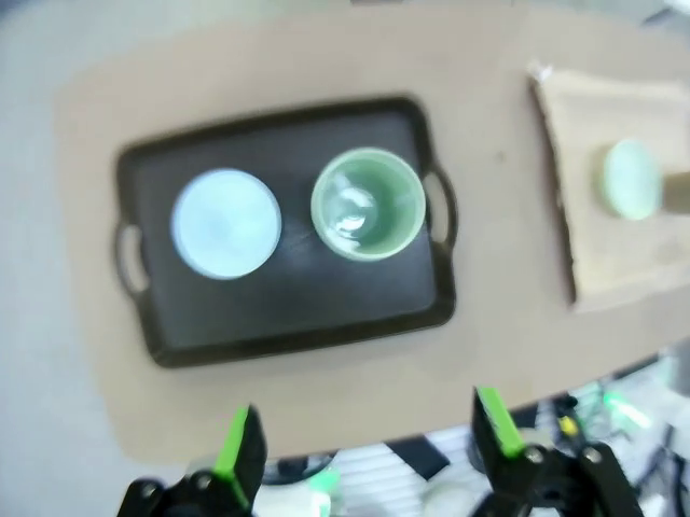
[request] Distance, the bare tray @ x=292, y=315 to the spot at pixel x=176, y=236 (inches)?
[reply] 6.7 inches
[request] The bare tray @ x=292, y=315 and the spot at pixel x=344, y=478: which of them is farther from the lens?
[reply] The spot at pixel x=344, y=478
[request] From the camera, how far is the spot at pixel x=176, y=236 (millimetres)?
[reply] 405 millimetres
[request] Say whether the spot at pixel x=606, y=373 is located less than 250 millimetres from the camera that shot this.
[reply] No
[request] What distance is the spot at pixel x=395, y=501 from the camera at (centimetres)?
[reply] 69.0 centimetres
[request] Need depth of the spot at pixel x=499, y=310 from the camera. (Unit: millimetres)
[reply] 537 millimetres
